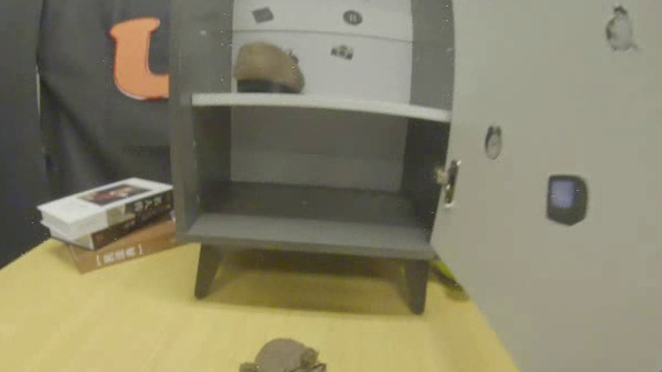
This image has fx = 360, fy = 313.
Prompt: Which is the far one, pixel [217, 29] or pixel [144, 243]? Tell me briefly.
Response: Pixel [144, 243].

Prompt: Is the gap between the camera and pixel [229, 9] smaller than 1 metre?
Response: yes

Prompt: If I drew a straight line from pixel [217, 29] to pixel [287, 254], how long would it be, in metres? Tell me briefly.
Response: Roughly 0.498 metres.

